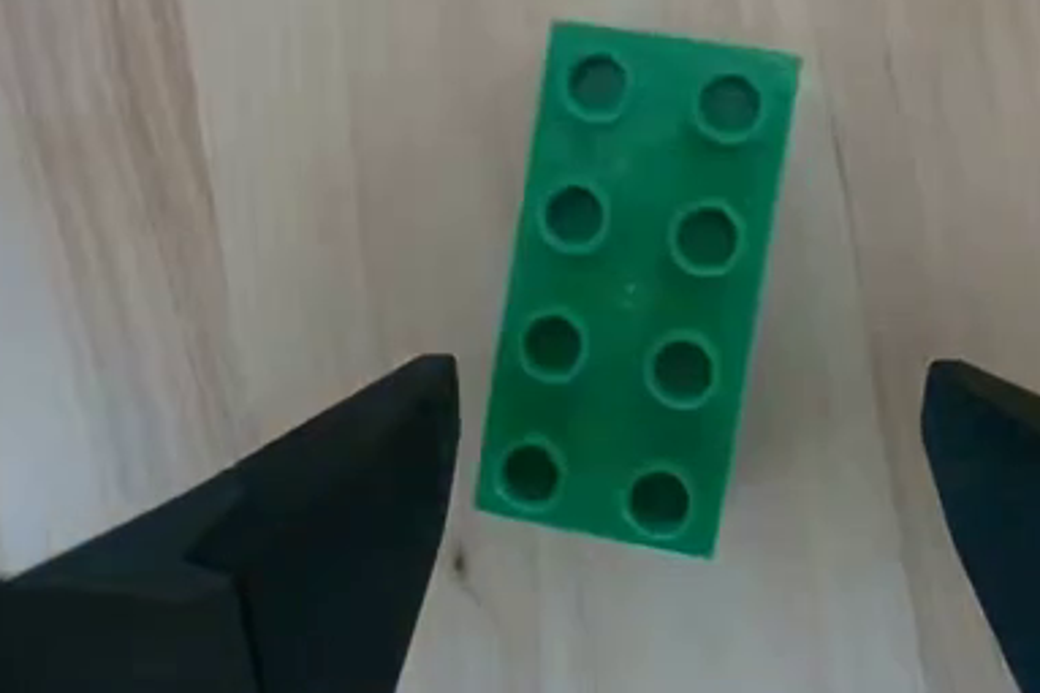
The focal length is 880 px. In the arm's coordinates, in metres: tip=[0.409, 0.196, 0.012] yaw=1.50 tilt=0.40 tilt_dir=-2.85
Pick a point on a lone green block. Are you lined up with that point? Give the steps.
Lone green block: at (634, 289)
Where the gripper would land: (692, 398)
Error right in the image ≈ -0.006 m
Error up in the image ≈ 0.015 m
Image right, in the arm's axes = (cos(yaw), sin(yaw)) = (cos(1.50), sin(1.50)) = (0.071, 0.997)
Image up, in the arm's axes = (-sin(yaw), cos(yaw)) = (-0.997, 0.071)
Move = error right · image right + error up · image up = -0.006 · (0.071, 0.997) + 0.015 · (-0.997, 0.071) = (-0.015, -0.005) m
New position = tip + move = (0.409, 0.196) + (-0.015, -0.005) = (0.394, 0.191) m
Distance to move = √((-0.015)² + (-0.005)²) = 0.016 m
Lined up (within 0.02 m)? 0.016 < 0.02, so yes
